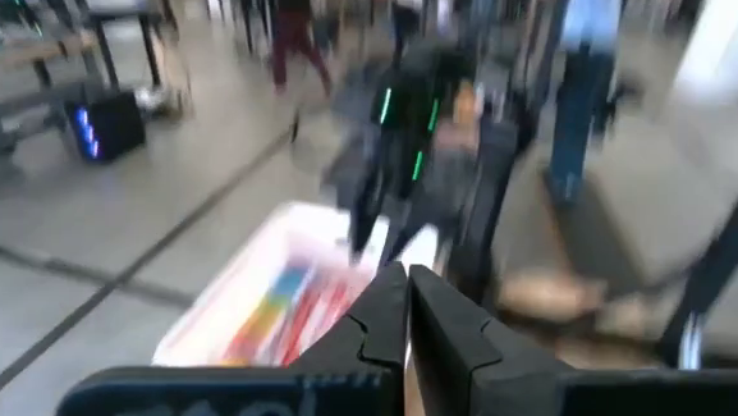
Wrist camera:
Less than 2.3 m from the camera: is that where point (303, 110) is?
A) Yes
B) No
B
What distance is point (60, 237) from the camera at?
A) 9.73 m
B) 4.85 m
C) 19.53 m
D) 2.41 m
D
Is point (56, 71) nearer than 6 m to the camera or not?
A) Yes
B) No
A
